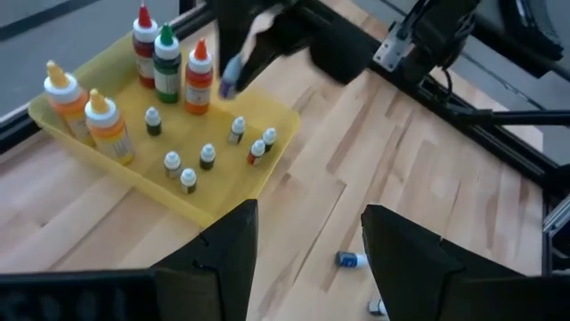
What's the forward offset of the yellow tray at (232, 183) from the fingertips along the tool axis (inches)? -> Something like 10.3 in.
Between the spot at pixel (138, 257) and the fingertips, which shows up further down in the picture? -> In the picture, the spot at pixel (138, 257) appears further down.
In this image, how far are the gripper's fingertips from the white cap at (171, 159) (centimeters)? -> Estimated at 27.1 cm.
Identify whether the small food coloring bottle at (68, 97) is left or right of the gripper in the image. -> My answer: left.
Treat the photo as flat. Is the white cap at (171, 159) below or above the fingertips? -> In the photo, the white cap at (171, 159) is above the fingertips.
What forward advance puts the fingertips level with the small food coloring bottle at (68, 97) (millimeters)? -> 192 mm along the approach axis.
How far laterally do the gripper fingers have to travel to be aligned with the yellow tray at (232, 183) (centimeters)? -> Maybe 8.5 cm to the left.
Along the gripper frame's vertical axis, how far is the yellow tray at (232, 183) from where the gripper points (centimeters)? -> You'd move 10.4 cm down.
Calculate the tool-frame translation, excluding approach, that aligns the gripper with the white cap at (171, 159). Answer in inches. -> Move the gripper 5.8 in to the left and 2.2 in down.
